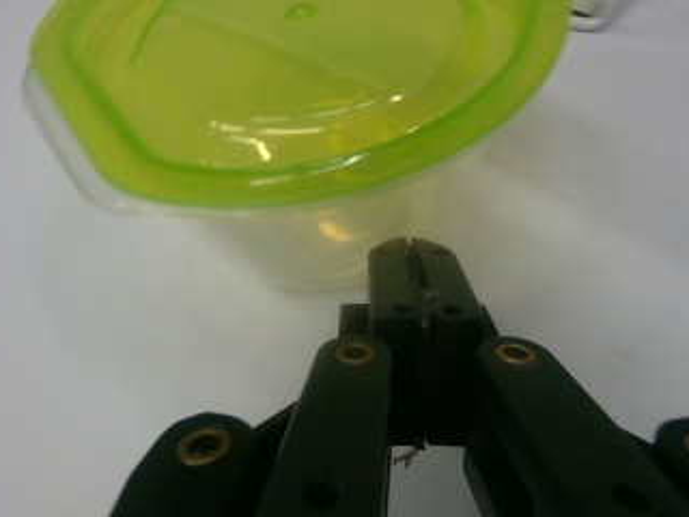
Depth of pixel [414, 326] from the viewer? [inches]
3.0 in.
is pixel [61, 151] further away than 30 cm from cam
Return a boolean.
False
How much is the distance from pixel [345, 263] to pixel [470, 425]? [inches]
approx 2.0 in
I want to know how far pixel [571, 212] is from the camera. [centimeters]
It's 13.7 cm away.
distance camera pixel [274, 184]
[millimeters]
It's about 119 mm away.
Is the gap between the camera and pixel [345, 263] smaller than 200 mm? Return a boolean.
True
